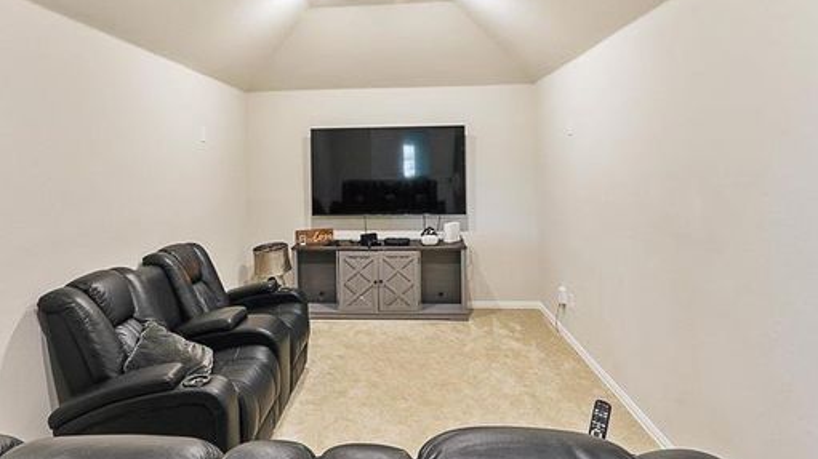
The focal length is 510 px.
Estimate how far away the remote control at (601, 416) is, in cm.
151.1
